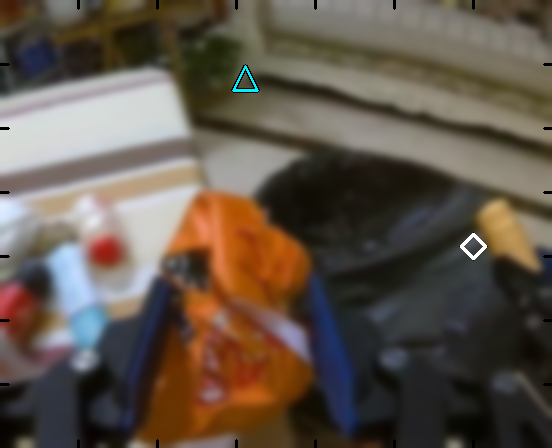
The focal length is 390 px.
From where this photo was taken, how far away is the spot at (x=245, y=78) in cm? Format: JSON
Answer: {"estimate_cm": 168}
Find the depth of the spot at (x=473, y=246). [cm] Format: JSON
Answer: {"estimate_cm": 34}
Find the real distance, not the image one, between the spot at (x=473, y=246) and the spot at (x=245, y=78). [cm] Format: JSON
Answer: {"estimate_cm": 154}
